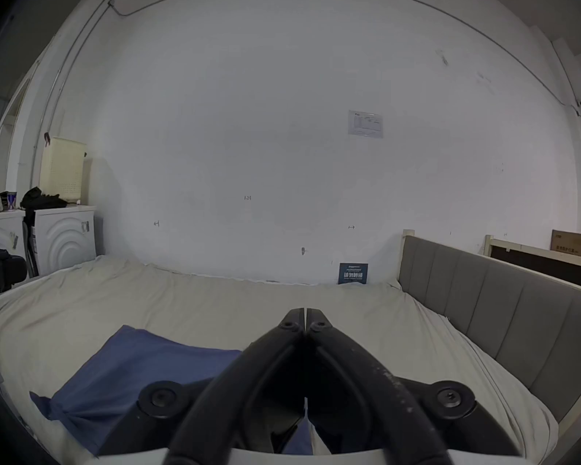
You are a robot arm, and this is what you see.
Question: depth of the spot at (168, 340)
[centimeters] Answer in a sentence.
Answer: The spot at (168, 340) lies at roughly 51.2 centimeters from the camera.

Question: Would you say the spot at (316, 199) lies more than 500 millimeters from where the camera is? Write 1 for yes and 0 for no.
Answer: 1

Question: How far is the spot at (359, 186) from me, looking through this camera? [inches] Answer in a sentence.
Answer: The depth of the spot at (359, 186) is 44.9 inches.

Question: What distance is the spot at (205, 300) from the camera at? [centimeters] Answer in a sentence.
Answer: The camera is separated from the spot at (205, 300) by 82.9 centimeters.

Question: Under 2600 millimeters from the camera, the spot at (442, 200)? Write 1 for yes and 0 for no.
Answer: 1

